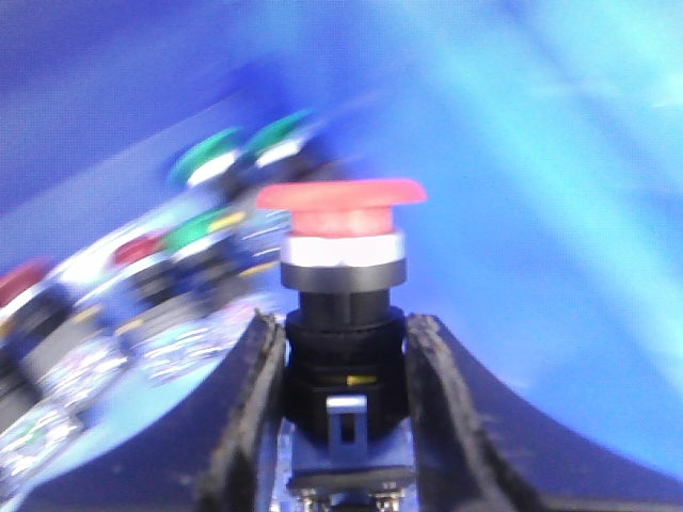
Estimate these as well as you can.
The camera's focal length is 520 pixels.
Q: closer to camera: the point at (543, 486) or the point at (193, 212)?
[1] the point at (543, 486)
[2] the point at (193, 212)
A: [1] the point at (543, 486)
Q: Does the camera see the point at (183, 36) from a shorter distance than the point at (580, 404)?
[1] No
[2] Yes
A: [1] No
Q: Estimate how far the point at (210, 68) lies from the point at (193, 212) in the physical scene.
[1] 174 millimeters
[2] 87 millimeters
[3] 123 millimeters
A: [2] 87 millimeters
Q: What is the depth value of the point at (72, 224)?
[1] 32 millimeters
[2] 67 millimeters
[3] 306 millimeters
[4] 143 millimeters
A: [3] 306 millimeters
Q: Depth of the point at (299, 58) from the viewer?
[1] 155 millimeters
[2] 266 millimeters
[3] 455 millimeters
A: [2] 266 millimeters
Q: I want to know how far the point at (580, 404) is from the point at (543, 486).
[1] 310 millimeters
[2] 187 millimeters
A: [2] 187 millimeters
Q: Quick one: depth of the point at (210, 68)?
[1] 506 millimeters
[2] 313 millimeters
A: [2] 313 millimeters
